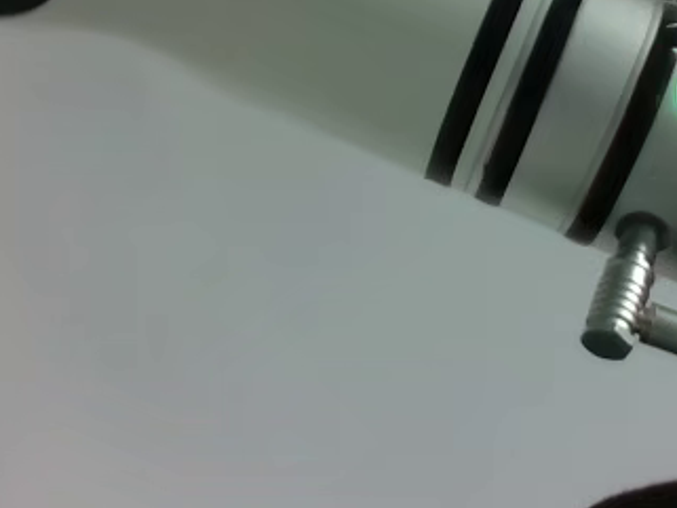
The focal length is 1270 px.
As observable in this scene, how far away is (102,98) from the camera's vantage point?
634 millimetres

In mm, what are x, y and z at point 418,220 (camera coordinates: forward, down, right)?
(678, -18, 42)

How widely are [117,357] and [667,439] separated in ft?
1.06

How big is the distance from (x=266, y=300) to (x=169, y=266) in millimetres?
54

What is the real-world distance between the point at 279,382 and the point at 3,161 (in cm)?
18.7

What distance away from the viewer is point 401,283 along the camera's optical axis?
694 mm

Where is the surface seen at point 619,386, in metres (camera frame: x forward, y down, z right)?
(0.738, 0.078, 0.164)

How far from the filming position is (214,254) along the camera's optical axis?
0.68m

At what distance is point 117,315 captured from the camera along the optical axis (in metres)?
0.68

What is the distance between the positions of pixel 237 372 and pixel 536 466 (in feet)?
0.62

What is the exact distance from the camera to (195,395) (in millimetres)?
710

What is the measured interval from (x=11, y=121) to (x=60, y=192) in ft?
0.14

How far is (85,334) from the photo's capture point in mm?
687

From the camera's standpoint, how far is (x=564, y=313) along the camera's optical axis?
2.339 ft

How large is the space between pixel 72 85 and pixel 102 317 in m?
0.13

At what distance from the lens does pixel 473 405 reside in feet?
2.40

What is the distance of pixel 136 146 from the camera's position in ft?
2.12

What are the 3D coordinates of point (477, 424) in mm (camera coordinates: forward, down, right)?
(737, 99, 80)
